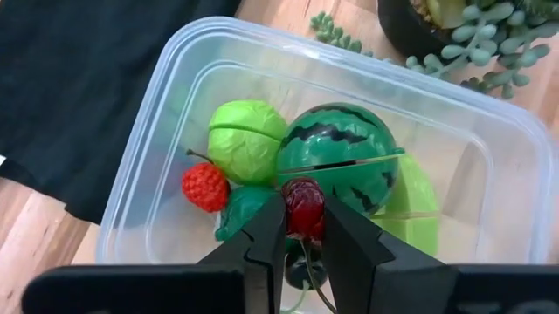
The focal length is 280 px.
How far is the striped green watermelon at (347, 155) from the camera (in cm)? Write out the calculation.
Actual size ≈ 5.3 cm
Edge pixels: (288, 134), (396, 172)
Apparent size = √((396 - 288)² + (172 - 134)²) = 114 px
Depth = focal length · actual size / apparent size = 280 · 5.3 / 114 = 13.0 cm
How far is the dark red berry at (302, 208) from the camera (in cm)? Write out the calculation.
Actual size ≈ 2.2 cm
Edge pixels: (302, 177), (302, 239)
Apparent size = 239 - 177 = 62 px
Depth = focal length · actual size / apparent size = 280 · 2.2 / 62 = 9.9 cm
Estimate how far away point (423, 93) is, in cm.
12.2
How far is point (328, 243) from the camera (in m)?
0.09
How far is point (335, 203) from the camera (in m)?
0.10
